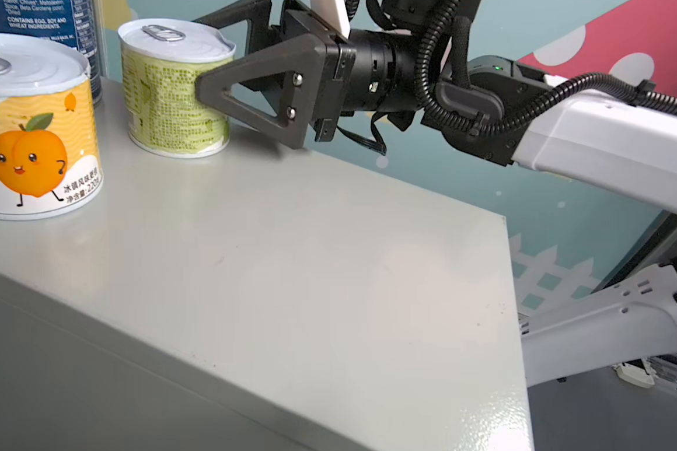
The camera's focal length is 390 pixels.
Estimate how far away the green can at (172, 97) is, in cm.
25.1
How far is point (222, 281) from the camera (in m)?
0.195
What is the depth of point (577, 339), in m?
0.394
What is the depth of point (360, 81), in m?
0.287
